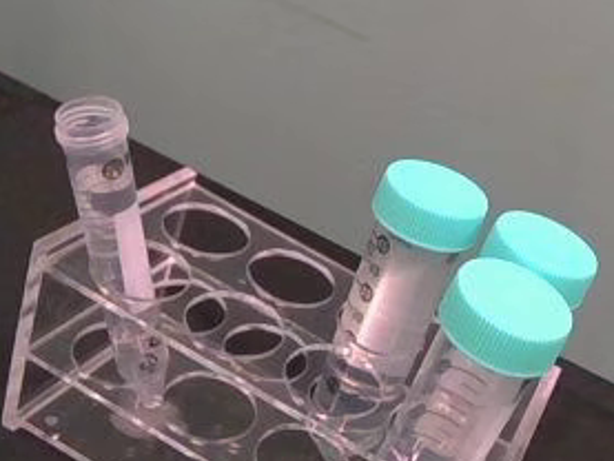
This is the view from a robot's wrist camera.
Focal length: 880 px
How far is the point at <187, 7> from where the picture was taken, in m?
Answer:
~0.853 m.
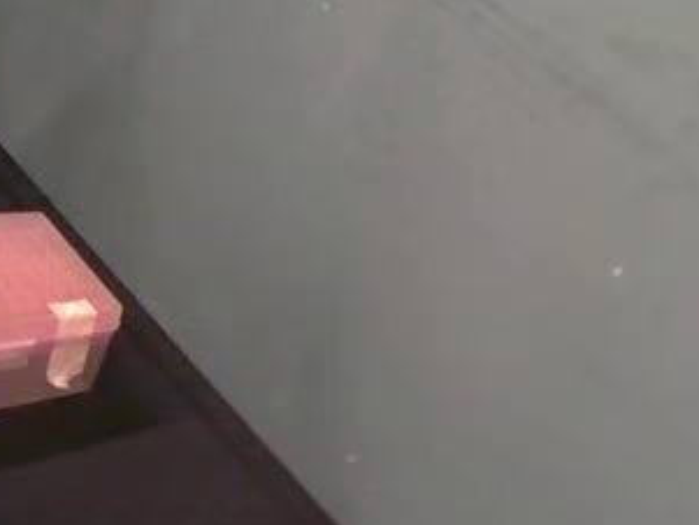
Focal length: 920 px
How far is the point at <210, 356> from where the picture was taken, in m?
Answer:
~1.086 m.
